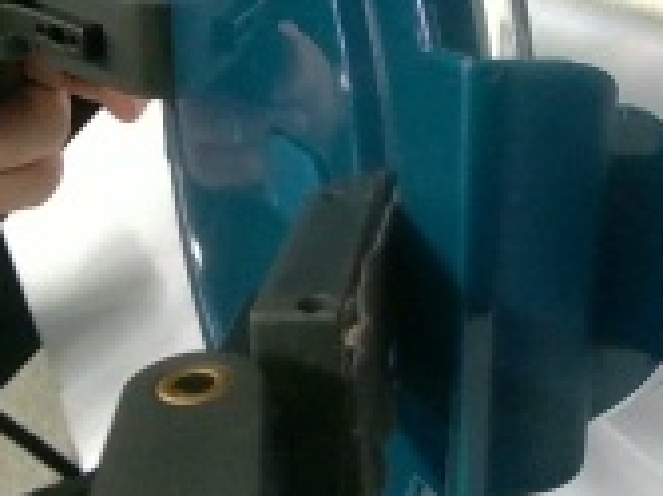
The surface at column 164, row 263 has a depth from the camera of 419 millimeters.
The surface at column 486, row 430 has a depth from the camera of 86 millimeters.
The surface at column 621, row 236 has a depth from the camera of 91 millimeters.
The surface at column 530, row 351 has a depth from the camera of 84 millimeters.
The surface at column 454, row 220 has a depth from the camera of 80 millimeters.
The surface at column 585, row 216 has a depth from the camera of 81 millimeters.
